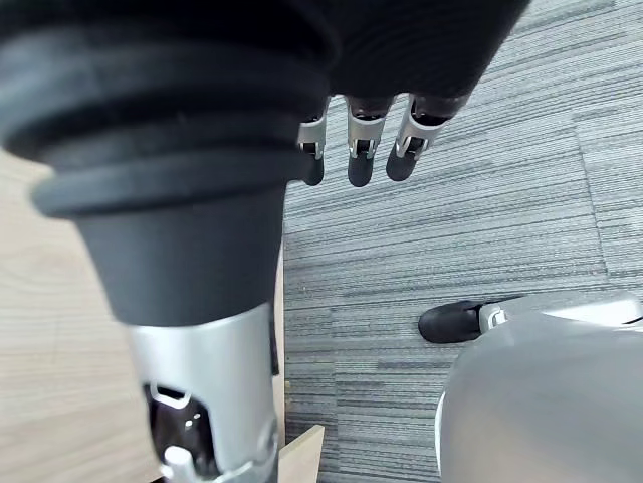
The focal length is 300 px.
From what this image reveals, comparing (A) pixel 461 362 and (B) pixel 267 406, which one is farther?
(A) pixel 461 362

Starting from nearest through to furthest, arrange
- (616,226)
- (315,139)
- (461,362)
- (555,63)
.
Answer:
1. (315,139)
2. (461,362)
3. (616,226)
4. (555,63)

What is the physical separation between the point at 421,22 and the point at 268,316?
0.065 m

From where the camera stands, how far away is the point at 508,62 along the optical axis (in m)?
0.591

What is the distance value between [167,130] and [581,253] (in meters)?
0.640

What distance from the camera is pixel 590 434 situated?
4.03 inches

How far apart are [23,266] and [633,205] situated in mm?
799

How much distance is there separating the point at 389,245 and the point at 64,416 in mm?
548

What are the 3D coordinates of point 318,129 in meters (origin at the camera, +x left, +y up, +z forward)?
(-0.003, 0.057, 0.137)

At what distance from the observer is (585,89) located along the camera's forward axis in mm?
527

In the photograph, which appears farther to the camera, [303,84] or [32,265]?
[32,265]

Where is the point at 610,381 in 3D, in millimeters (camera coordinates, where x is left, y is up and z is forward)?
(-116, -50, 115)

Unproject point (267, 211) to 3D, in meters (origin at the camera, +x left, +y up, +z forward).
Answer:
(0.009, 0.008, 0.057)

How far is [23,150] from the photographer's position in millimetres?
47

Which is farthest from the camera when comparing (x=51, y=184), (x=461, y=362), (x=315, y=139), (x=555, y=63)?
(x=555, y=63)

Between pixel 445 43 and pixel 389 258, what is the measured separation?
57.1cm

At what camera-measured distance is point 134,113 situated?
0.042m

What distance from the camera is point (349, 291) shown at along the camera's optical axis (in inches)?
25.19

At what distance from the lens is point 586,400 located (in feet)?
0.369

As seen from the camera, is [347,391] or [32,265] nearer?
[32,265]

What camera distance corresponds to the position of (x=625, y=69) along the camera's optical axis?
0.505 m

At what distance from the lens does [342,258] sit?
0.661 meters

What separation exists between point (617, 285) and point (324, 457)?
1.936 feet
